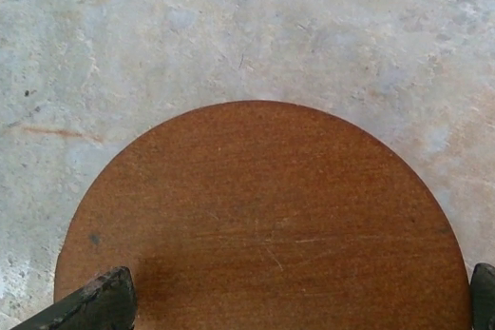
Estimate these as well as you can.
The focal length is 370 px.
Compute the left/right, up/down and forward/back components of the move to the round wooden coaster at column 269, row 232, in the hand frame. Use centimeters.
You'd move 0.8 centimetres left, 1.3 centimetres up and 0.6 centimetres forward.
